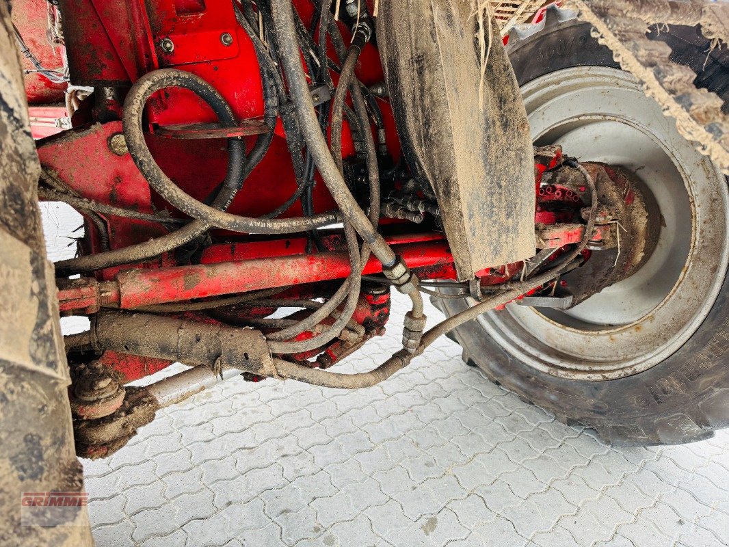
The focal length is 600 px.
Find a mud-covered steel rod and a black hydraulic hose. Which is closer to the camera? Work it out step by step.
Mud-covered steel rod: at (188, 383), depth ≈ 114.9 cm
Black hydraulic hose: at (170, 187), depth ≈ 97.6 cm
Depths: 97.6 < 114.9
Closer: black hydraulic hose
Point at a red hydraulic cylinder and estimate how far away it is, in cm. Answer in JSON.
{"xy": [254, 275], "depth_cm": 109.8}
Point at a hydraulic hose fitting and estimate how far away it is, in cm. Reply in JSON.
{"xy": [412, 331], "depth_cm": 132.3}
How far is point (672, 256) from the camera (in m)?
1.576
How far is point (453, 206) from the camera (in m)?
1.094
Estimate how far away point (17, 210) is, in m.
0.696
